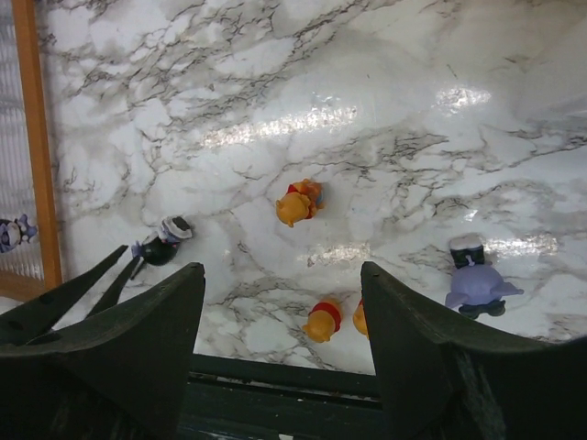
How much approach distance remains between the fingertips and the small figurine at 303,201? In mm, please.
The small figurine at 303,201 is 110 millimetres ahead.

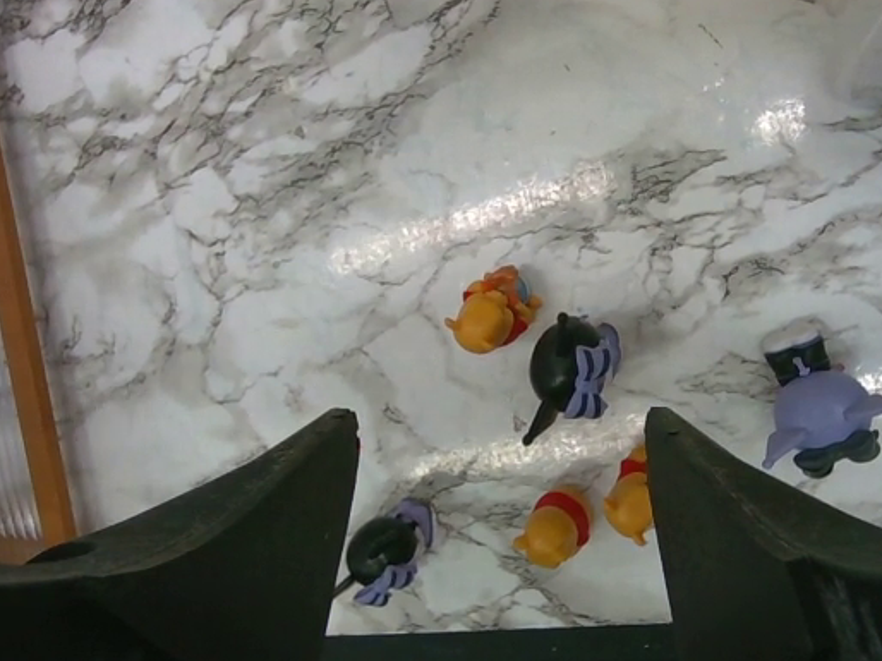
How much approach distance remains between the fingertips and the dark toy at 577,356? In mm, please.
The dark toy at 577,356 is 77 millimetres ahead.

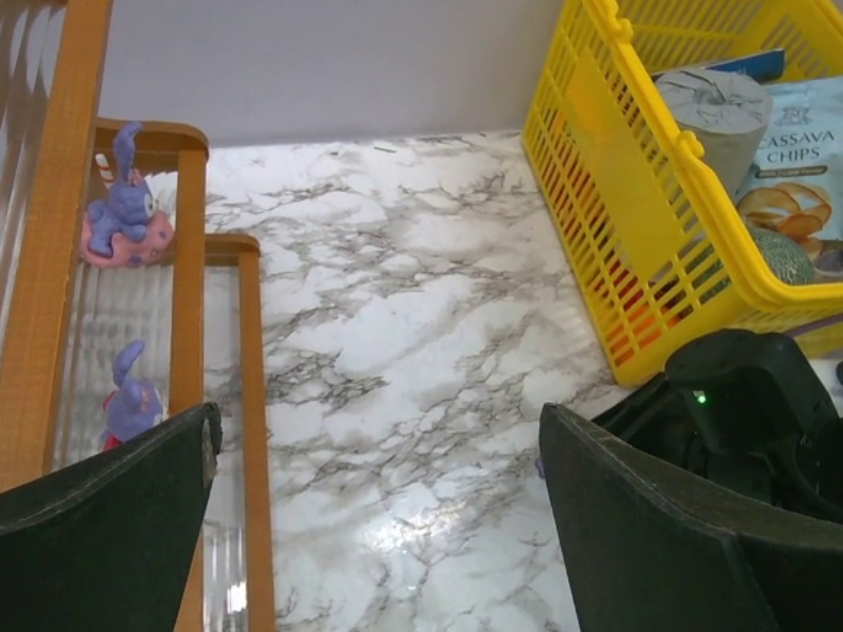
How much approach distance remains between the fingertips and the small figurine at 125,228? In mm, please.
The small figurine at 125,228 is 213 millimetres ahead.

